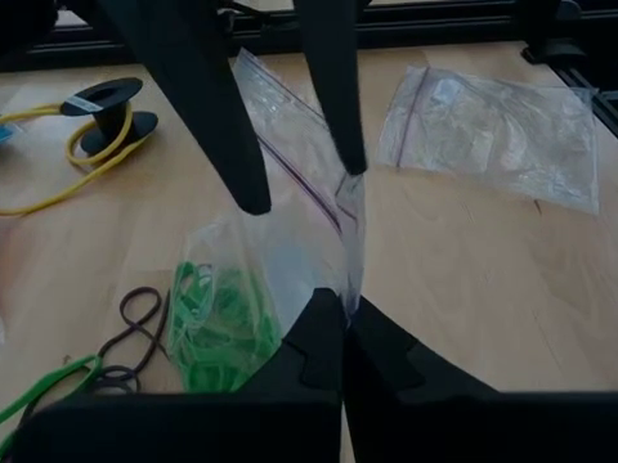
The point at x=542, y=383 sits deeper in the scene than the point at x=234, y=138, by 12.9 cm.
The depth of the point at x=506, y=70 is 41.8 cm.
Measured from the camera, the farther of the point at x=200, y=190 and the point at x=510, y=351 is the point at x=200, y=190.
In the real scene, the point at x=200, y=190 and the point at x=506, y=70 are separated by 32.7 cm, point to point.
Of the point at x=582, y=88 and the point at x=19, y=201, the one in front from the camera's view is the point at x=19, y=201.
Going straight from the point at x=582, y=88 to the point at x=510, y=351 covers 29.6 cm.
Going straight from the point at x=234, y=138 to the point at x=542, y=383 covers 20.4 cm.
